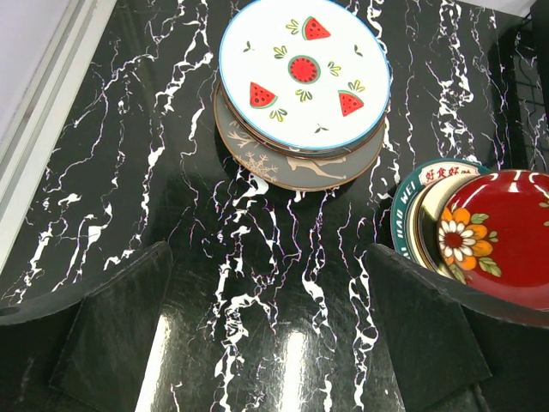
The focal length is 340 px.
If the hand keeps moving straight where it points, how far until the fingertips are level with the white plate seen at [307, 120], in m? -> 0.245 meters
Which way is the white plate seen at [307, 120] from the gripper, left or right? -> right
